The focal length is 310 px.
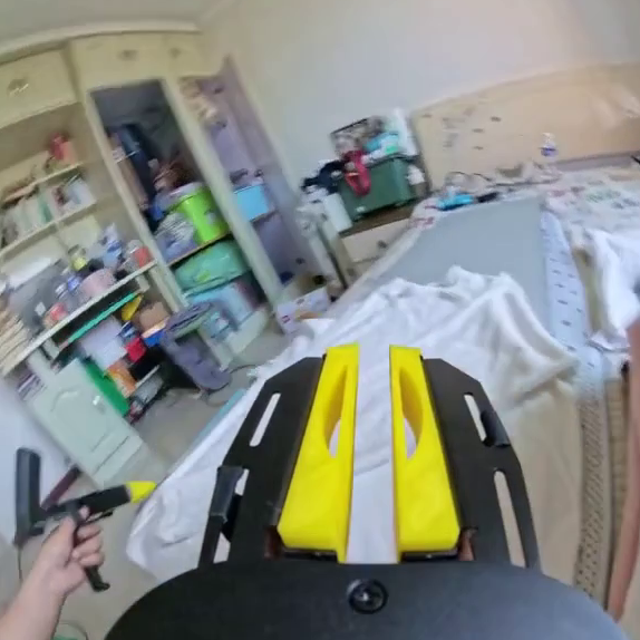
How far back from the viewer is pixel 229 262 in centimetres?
304.8

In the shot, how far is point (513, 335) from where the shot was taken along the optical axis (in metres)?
0.47

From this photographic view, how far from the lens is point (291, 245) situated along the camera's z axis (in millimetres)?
3782

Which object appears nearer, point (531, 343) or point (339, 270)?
point (531, 343)

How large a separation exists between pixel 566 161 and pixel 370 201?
1.69 meters

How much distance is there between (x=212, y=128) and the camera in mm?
3299

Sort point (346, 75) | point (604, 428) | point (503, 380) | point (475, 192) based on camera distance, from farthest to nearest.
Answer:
1. point (346, 75)
2. point (475, 192)
3. point (503, 380)
4. point (604, 428)

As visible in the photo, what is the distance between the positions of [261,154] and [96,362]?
268.0cm

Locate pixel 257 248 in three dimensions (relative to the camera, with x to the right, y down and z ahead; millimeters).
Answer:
(-636, -713, 3117)

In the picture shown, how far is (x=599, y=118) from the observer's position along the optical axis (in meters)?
1.52

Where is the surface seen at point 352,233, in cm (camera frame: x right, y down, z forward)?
(25.0, -70.3, 251.8)

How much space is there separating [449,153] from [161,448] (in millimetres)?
3247

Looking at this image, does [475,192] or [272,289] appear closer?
[475,192]

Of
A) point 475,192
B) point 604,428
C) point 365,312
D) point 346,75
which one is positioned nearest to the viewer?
point 604,428

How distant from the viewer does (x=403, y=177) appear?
7.934ft

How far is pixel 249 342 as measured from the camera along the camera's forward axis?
3081 mm

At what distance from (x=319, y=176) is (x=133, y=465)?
274.7cm

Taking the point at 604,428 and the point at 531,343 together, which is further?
the point at 531,343

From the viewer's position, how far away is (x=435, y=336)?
582 mm

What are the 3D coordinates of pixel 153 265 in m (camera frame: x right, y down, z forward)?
(-1.408, -0.470, 2.501)

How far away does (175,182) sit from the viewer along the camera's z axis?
300.9cm

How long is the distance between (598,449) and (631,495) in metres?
0.07

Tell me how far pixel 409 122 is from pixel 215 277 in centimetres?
225.2
